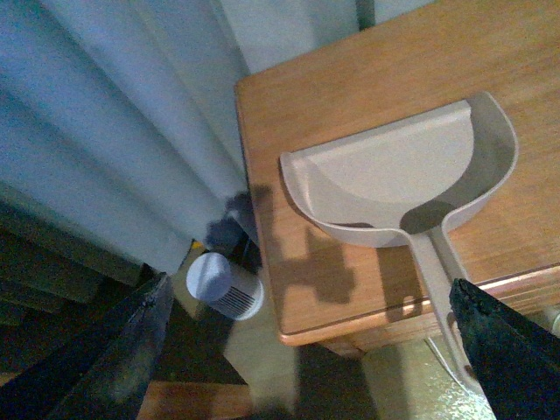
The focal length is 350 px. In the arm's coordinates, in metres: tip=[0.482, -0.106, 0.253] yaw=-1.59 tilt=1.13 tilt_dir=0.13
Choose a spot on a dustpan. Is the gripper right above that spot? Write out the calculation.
Dustpan: pixel (394, 175)
Going straight down, the gripper lands at: (370, 392)
Gap right in the picture: about 0.056 m
Gap up in the picture: about 0.217 m
Picture right, in the arm's axes = (cos(yaw), sin(yaw)) = (cos(-1.59), sin(-1.59)) = (-0.019, -1.000)
Picture up, in the arm's axes = (-sin(yaw), cos(yaw)) = (1.000, -0.019)
Move = gap right * picture right + gap up * picture up = 0.056 * (-0.019, -1.000) + 0.217 * (1.000, -0.019) = (0.216, -0.060) m
New position = tip + move = (0.482, -0.106) + (0.216, -0.060) = (0.698, -0.166) m
Length of the move = sqrt(0.216^2 + (-0.060)^2) = 0.224 m
Lined up (within 0.02 m)? 0.224 >= 0.02, so no
